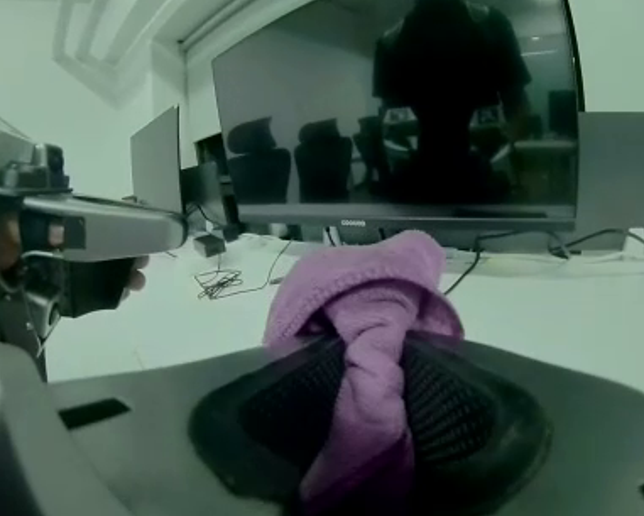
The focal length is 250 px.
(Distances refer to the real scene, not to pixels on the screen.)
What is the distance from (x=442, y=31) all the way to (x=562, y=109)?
165mm

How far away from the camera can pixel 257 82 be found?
38.7 cm

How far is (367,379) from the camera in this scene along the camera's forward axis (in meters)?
0.11

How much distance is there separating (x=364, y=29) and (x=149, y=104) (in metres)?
1.38

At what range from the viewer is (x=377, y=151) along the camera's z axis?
316mm

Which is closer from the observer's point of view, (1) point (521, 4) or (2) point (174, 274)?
(1) point (521, 4)

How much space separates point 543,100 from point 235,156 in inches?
20.79

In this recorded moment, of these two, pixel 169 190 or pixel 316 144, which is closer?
pixel 316 144

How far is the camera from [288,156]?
0.41 meters

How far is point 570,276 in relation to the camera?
0.931ft

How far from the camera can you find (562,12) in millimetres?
109

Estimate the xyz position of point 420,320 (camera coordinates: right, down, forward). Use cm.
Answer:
(4.0, 2.8, 10.4)

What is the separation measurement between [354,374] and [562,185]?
0.949 feet

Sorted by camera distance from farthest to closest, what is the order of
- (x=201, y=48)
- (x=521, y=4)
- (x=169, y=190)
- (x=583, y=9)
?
(x=201, y=48) → (x=169, y=190) → (x=583, y=9) → (x=521, y=4)

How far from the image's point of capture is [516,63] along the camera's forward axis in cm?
16.7

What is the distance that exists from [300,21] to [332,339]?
1.412 feet

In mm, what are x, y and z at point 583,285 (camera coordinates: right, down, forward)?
(365, 62, 256)

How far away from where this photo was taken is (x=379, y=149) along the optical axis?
0.31 m

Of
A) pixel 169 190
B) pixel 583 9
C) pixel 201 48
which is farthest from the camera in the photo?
pixel 201 48

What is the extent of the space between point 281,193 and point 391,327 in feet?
1.32

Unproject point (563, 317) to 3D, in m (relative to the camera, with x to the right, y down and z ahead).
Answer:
(0.282, 0.089, 0.229)

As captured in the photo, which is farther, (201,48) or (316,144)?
(201,48)

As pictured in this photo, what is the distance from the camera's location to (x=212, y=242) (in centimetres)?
58.7
